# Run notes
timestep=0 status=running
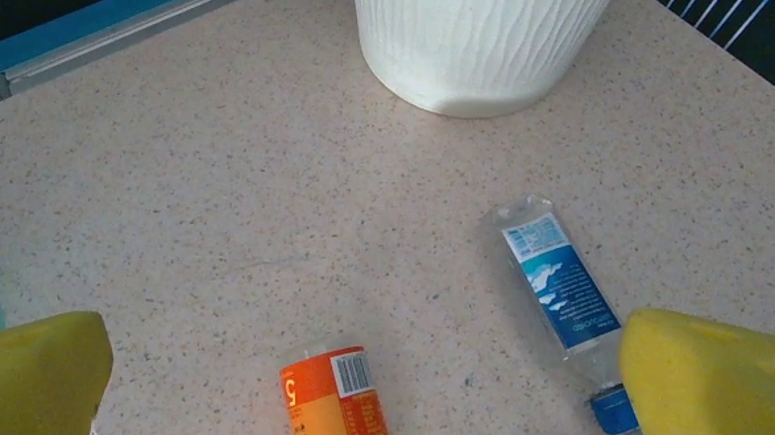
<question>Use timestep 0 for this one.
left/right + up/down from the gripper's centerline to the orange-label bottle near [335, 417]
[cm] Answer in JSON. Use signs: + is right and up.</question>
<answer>{"right_cm": -1, "up_cm": -21}</answer>
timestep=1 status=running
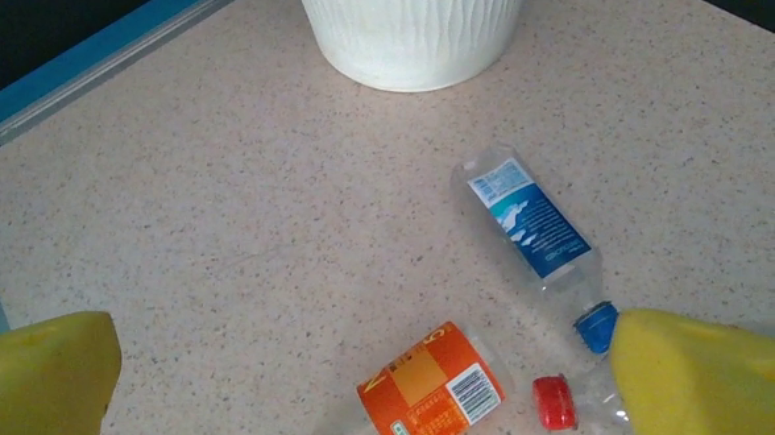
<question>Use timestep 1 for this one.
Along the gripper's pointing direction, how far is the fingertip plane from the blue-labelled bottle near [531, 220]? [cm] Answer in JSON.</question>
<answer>{"estimate_cm": 23}</answer>
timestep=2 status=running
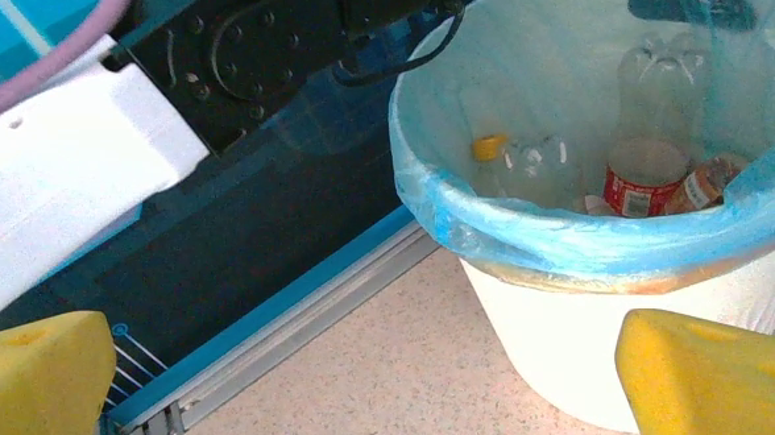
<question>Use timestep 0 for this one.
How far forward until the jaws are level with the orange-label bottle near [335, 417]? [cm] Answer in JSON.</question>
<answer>{"estimate_cm": 13}</answer>
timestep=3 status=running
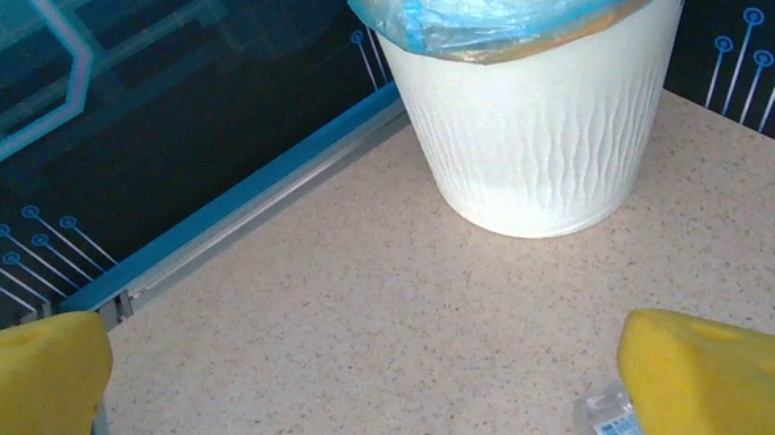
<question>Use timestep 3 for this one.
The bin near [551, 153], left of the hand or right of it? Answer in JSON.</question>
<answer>{"estimate": "right"}</answer>
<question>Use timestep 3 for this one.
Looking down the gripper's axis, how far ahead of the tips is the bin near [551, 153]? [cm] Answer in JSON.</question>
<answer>{"estimate_cm": 30}</answer>
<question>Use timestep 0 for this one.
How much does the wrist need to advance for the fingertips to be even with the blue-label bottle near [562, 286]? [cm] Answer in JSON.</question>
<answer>{"estimate_cm": 20}</answer>
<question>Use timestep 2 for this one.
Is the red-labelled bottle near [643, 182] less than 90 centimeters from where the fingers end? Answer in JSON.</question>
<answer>{"estimate": true}</answer>
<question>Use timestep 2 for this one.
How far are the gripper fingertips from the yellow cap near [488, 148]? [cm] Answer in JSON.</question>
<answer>{"estimate_cm": 36}</answer>
